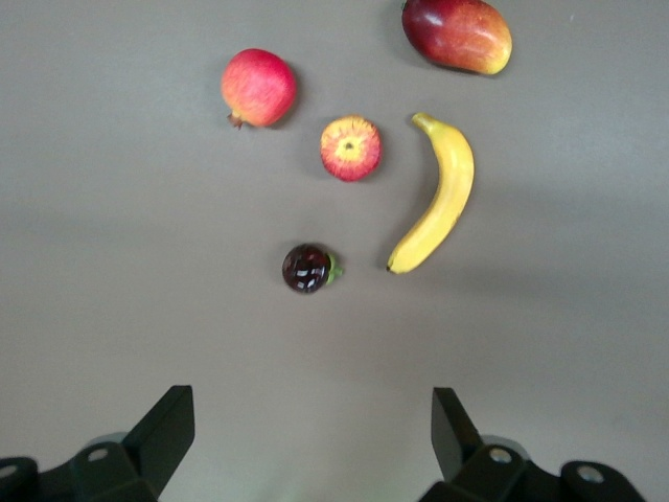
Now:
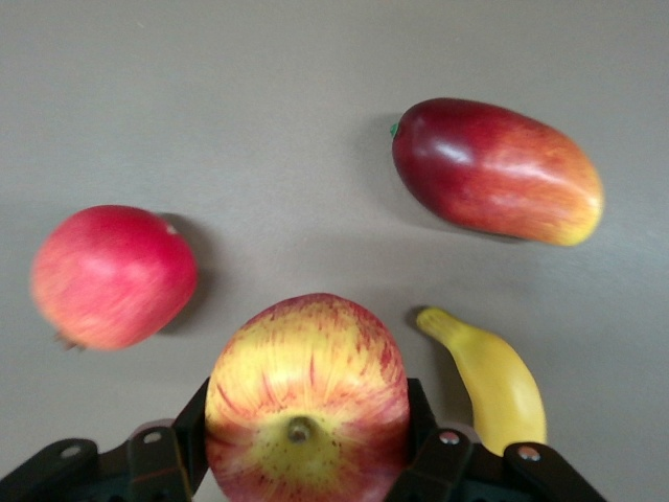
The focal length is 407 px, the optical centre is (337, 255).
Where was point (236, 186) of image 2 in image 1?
[314, 42]
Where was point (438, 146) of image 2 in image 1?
[424, 15]
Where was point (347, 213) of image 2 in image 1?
[376, 58]
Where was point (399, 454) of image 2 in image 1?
moved
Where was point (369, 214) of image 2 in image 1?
[388, 59]
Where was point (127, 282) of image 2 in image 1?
[271, 85]
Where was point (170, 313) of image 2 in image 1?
[286, 106]
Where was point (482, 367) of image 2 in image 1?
[443, 140]
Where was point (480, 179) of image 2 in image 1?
[444, 32]
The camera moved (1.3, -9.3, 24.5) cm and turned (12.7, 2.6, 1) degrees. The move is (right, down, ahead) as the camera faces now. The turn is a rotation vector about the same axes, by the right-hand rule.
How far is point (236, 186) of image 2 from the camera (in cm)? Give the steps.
Match in image 1: (314, 42)
Lens distortion: small
With the camera's turn undone = (314, 42) rotated by (-12.7, -2.6, -1) degrees = (295, 147)
Disparity in x = 295 - 236 = 59 px
Pixels from centre = 295 - 337 = -42 px
Depth = (focal length * move right - pixels from centre * move ahead) / disparity = (407 * 1.3 - (-42) * 24.5) / 59 = (529.1 - (-1029)) / 59 = 1558.1 / 59 = 26.4 cm
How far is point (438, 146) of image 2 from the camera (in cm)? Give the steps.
Match in image 1: (424, 15)
Lens distortion: small
With the camera's turn undone = (424, 15) rotated by (-12.7, -2.6, -1) degrees = (394, 124)
Disparity in x = 394 - 438 = -44 px
Pixels from centre = 394 - 337 = 57 px
Depth = (focal length * move right - pixels from centre * move ahead) / disparity = (407 * 1.3 - 57 * 24.5) / (-44) = (529.1 - 1396.5) / (-44) = -867.4 / (-44) = 19.7 cm
